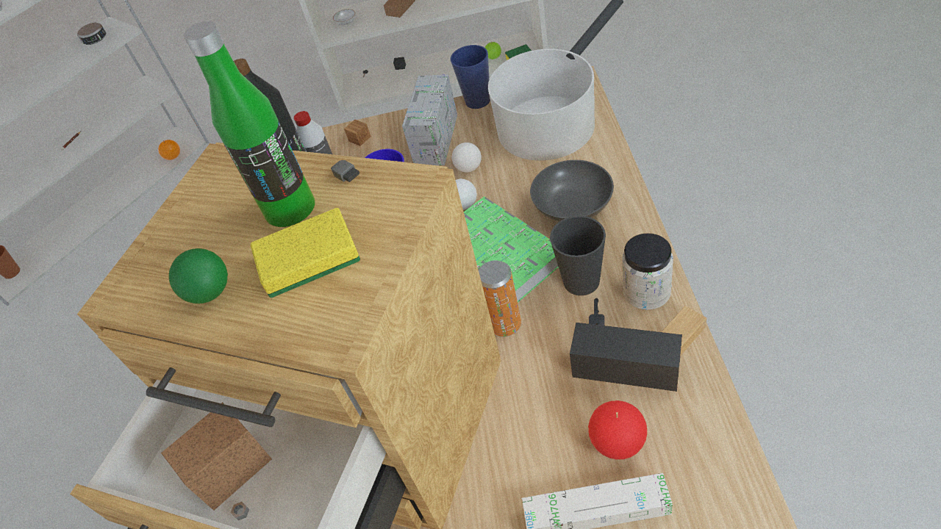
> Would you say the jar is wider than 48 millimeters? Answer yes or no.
Yes
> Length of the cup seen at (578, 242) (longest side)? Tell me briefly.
It's about 126 millimeters long.
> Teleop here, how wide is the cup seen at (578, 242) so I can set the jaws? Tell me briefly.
I'd say 71 millimeters.
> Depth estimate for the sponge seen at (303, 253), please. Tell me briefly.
Around 751 millimeters.
